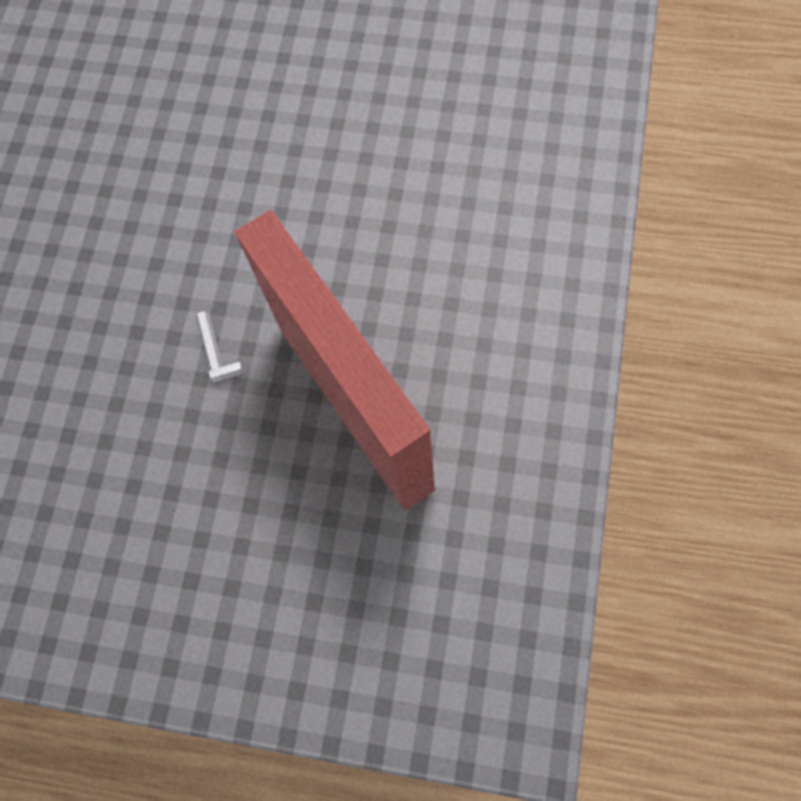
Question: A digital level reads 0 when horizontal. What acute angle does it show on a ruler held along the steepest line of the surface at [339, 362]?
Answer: About 0 deg

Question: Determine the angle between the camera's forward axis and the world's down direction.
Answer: About 19 deg

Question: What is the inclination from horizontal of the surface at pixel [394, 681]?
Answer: About 0 deg

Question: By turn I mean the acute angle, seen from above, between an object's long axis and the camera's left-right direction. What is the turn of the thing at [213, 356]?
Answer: About 73 deg

